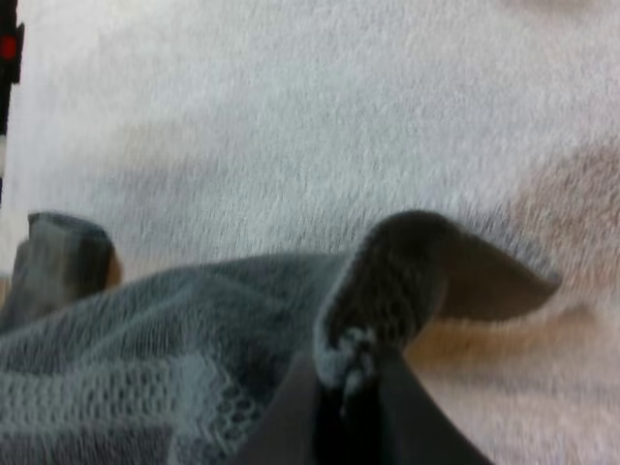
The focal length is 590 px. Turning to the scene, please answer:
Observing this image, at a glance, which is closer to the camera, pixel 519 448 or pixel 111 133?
pixel 519 448

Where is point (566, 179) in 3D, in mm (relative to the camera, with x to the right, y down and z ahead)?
(134, -33, 319)

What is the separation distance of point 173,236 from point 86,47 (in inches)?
9.60

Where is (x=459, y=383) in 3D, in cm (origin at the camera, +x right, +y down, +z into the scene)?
(8.3, 8.3, 34.6)

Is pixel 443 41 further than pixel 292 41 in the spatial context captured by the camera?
No

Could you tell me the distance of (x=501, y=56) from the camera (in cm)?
34.4

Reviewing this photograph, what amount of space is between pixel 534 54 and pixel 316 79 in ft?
0.507

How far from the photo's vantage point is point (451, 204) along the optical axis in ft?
1.172

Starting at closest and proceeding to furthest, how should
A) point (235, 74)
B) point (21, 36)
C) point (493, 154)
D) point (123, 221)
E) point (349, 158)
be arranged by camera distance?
point (493, 154), point (349, 158), point (235, 74), point (123, 221), point (21, 36)

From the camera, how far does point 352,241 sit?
0.399 metres

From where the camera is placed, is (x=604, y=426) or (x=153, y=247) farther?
(x=153, y=247)

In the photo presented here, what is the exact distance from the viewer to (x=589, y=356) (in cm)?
30.7

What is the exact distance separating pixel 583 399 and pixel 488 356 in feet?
0.173

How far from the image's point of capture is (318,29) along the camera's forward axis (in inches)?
16.87

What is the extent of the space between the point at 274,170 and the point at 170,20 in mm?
195

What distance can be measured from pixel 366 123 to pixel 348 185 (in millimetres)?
43

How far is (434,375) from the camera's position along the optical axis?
1.168 feet

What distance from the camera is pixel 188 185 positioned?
1.651ft

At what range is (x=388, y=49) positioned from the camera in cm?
39.1

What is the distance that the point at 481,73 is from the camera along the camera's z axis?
0.351 meters

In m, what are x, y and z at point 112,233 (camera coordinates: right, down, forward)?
(-0.193, -0.007, 0.560)

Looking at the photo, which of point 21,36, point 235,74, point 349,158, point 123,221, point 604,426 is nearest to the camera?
point 604,426

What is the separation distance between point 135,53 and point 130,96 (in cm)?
4.0
